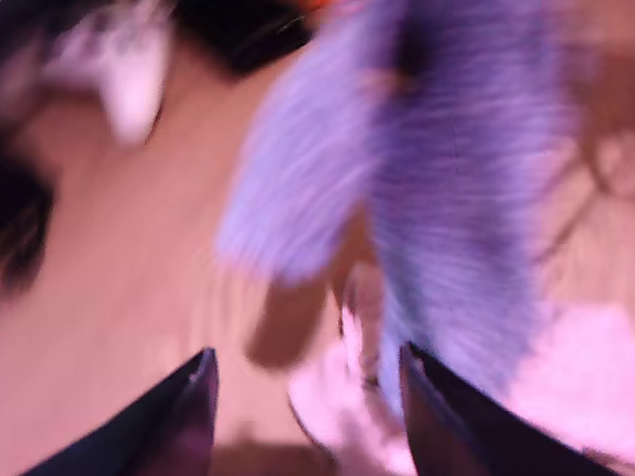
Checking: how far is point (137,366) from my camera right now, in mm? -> 366 mm
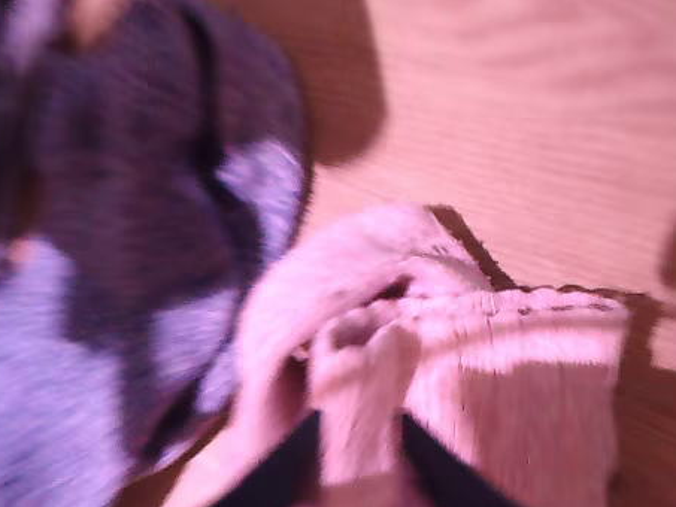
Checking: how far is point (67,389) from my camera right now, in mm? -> 231 mm
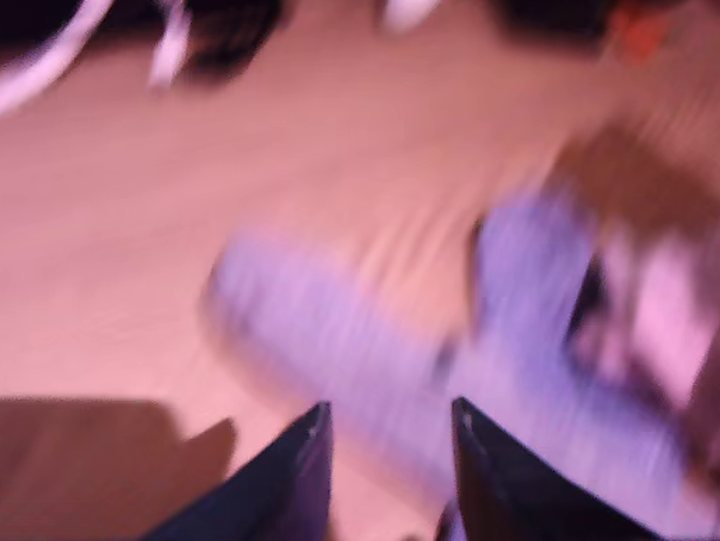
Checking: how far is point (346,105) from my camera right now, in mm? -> 370 mm
